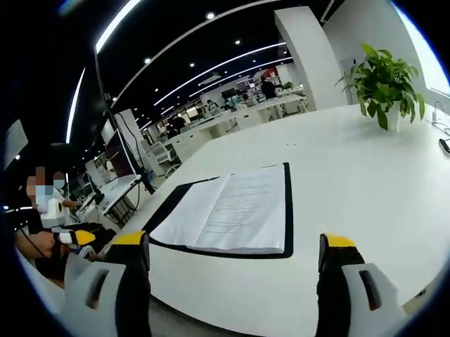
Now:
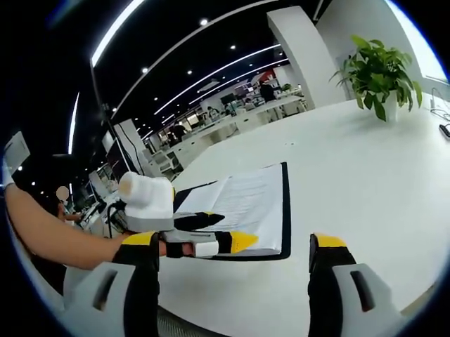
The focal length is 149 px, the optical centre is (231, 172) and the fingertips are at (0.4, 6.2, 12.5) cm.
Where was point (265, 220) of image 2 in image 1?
[268, 219]
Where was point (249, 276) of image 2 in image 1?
[251, 274]
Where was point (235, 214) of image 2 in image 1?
[238, 212]
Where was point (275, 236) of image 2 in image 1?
[278, 235]
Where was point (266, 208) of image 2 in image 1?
[269, 207]
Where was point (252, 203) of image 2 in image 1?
[255, 202]
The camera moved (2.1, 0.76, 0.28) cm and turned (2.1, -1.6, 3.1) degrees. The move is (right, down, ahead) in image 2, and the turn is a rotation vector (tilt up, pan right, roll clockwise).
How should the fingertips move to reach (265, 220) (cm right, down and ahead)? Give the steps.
Same point in image 1: (268, 219)
Lens distortion: small
With the camera's turn undone = (268, 219) rotated by (-2.1, 1.6, -3.1) degrees = (276, 223)
Disparity in x = 276 - 265 = 11 px
Pixels from centre = 276 - 231 = 45 px
Depth = (focal length * move right - pixels from centre * move ahead) / disparity = (149 * 2.1 - 45 * 0.28) / 11 = (312.9 - 12.6) / 11 = 300.3 / 11 = 27.3 cm
Right of the camera: about 6.6 cm
Down from the camera: about 9.4 cm
From the fingertips = (right, down, depth) - fingertips = (6.6, 9.4, 27.3) - (0.4, 6.2, 12.5) = (6.2, 3.2, 14.8) cm
Between the fingers? no
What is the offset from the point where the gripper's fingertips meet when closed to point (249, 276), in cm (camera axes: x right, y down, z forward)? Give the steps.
Same point in image 1: (251, 274)
Lens distortion: too large to triangulate
Estimated depth: about 18.6 cm
Right of the camera: about 2.8 cm
Down from the camera: about 16.2 cm
From the fingertips = (right, down, depth) - fingertips = (2.8, 16.2, 18.6) - (0.4, 6.2, 12.5) = (2.4, 10.0, 6.1) cm
Between the fingers? no
